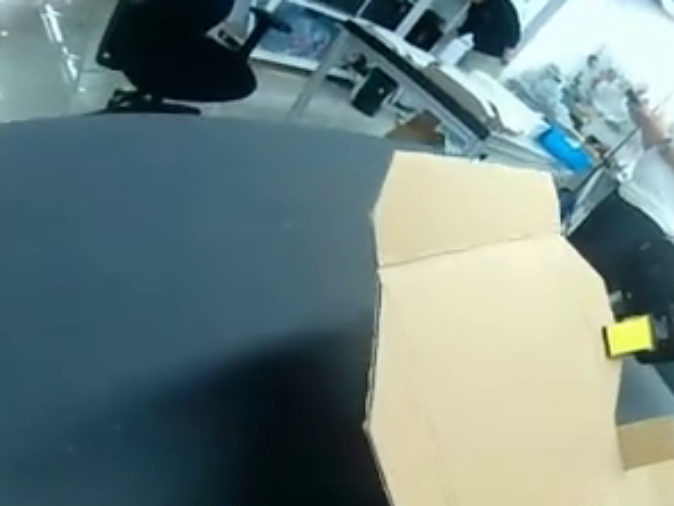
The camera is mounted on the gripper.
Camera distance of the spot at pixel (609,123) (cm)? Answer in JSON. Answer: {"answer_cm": 412.5}
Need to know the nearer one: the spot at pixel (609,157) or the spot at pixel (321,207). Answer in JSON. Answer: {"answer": "spot at pixel (321,207)"}
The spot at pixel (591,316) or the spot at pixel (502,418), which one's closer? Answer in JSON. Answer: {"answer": "spot at pixel (502,418)"}
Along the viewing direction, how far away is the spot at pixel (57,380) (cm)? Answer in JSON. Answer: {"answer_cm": 19.9}
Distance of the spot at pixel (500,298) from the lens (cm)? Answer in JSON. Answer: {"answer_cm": 20.8}
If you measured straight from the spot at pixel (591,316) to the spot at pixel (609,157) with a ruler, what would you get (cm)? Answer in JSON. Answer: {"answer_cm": 431.1}
